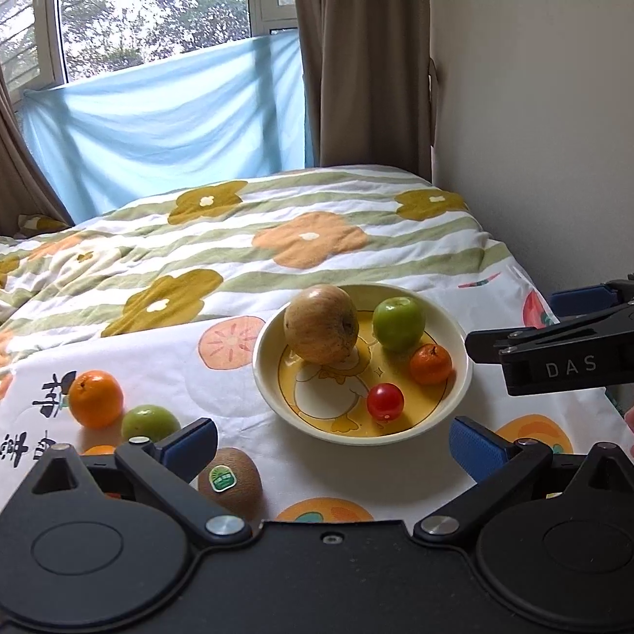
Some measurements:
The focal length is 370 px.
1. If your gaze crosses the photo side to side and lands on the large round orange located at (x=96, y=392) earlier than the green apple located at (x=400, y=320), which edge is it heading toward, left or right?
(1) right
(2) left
1
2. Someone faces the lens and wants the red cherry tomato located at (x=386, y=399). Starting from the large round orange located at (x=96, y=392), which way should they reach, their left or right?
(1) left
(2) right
1
